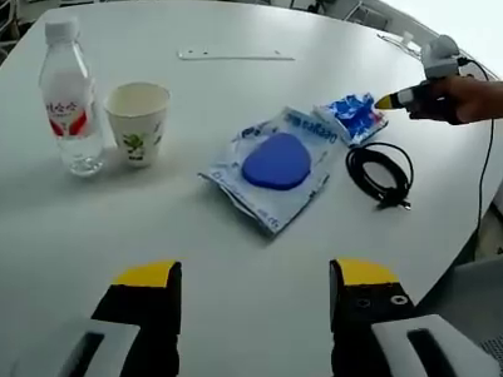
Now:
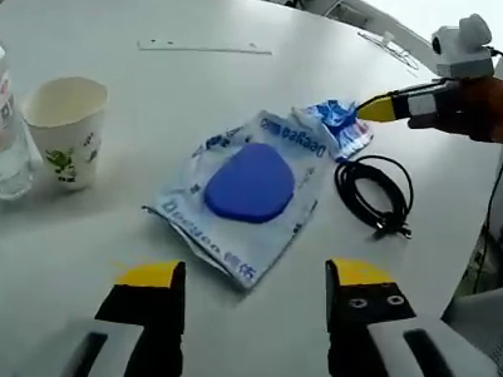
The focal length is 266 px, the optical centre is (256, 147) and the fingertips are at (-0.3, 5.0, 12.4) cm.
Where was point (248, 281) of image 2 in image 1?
[275, 228]
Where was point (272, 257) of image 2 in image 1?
[293, 213]
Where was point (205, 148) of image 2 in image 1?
[241, 136]
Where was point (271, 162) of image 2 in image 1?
[293, 146]
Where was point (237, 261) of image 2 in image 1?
[266, 214]
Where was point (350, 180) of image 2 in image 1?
[359, 163]
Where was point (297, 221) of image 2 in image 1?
[313, 189]
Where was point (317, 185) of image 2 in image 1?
[330, 164]
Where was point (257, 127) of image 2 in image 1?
[282, 120]
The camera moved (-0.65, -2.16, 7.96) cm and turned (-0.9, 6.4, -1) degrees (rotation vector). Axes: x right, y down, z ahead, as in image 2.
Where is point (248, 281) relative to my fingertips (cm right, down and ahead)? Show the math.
In image 1: (275, 228)
Lens distortion: too large to triangulate
Depth ≈ 17.8 cm
Right of the camera ≈ -0.5 cm
Down from the camera ≈ 9.9 cm
From the fingertips = (right, down, depth) − fingertips = (-0.5, 9.9, 17.8) − (-0.3, 5.0, 12.4) = (-0.2, 4.9, 5.4) cm
Is that point where the fingertips would close? no
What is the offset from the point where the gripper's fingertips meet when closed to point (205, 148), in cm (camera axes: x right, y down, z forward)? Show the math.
In image 1: (241, 136)
Lens distortion: small
Without the rotation = (241, 136) rotated by (0.9, -6.4, 1) degrees = (211, 131)
Parallax in y = 131 − 148 = -17 px
Pixels from centre = 131 − 147 = -16 px
Depth = (focal length × move down − pixels from centre × move ahead) / parallax = (266 × (-2.16) − (-16) × 7.96) / (-17) = (-574.56 − (-127.36)) / (-17) = -447.2 / (-17) = 26.3 cm
Right of the camera = (x − centre x) × depth / focal length = (205 − 256) × 26.3 / 266 = -5.0 cm
Down from the camera = (y − centre y) × depth / focal length = (148 − 147) × 26.3 / 266 = 0.1 cm
From the fingertips = (right, down, depth) − fingertips = (-5.0, 0.1, 26.3) − (-0.3, 5.0, 12.4) = (-4.7, -4.9, 13.9) cm
Is that point where the fingertips would close? no
